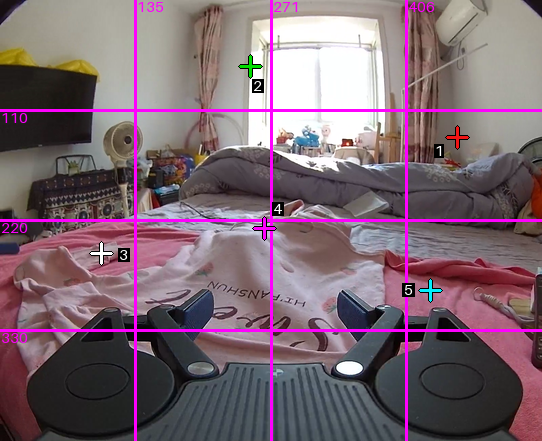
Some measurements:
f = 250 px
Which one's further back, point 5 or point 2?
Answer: It's point 2.
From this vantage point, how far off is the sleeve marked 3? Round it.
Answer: Approximately 0.37 metres.
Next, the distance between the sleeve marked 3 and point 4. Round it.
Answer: About 0.31 metres, straight-line.
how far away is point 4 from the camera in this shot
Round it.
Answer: Point 4 sits about 0.46 metres away.
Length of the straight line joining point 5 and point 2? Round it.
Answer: Straight line: 2.75 metres.
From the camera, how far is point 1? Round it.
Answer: Close to 1.84 metres.
